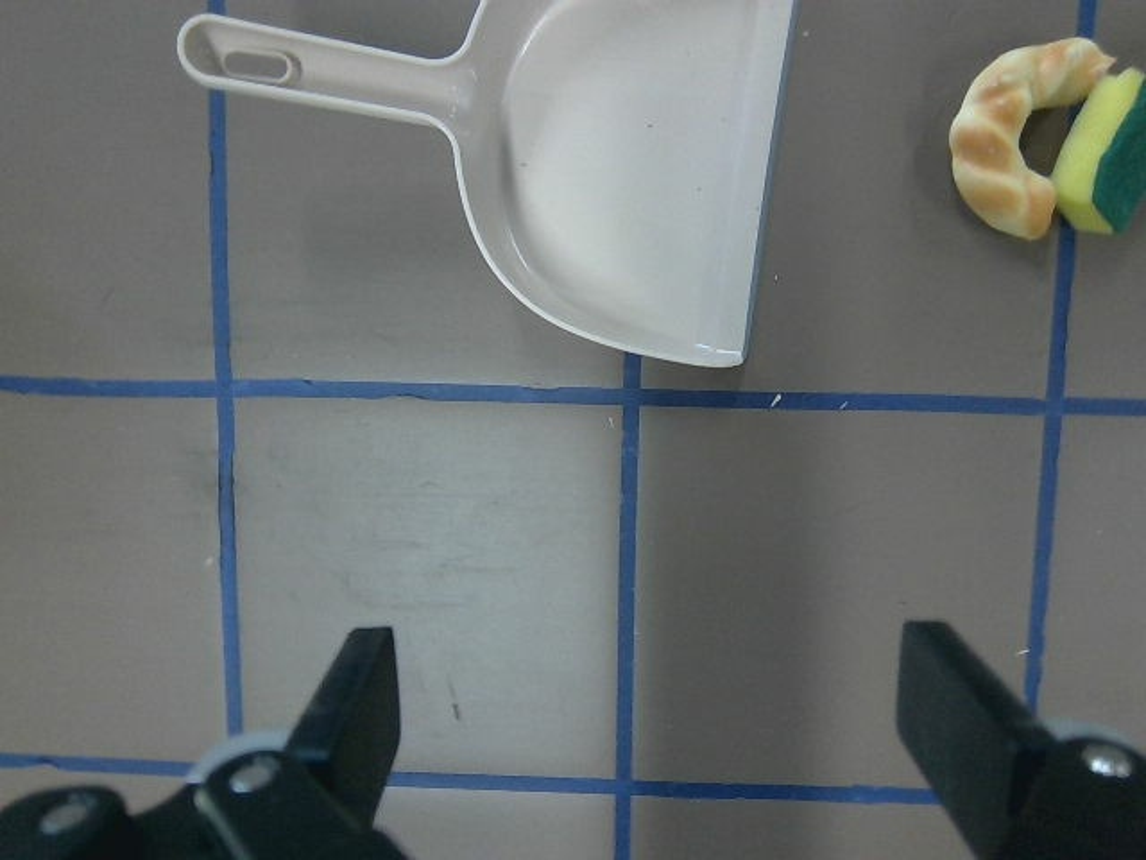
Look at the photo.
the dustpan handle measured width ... 0.032 m
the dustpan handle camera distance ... 0.408 m
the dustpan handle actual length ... 0.130 m
